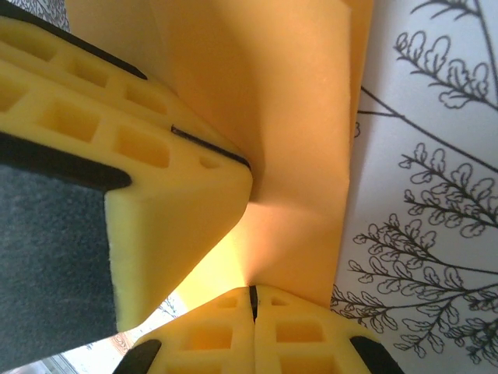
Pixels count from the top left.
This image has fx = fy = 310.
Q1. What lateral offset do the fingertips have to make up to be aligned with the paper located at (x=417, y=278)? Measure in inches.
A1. 1.3 in right, approximately.

